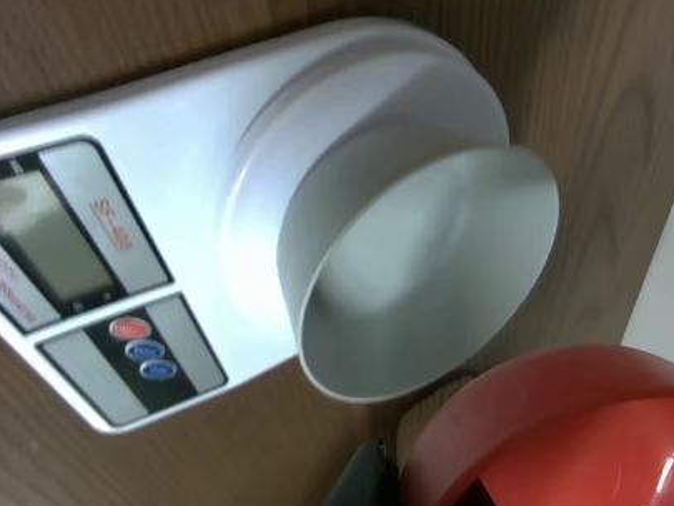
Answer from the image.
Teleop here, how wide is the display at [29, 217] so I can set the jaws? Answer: My estimate is 2.0 cm.
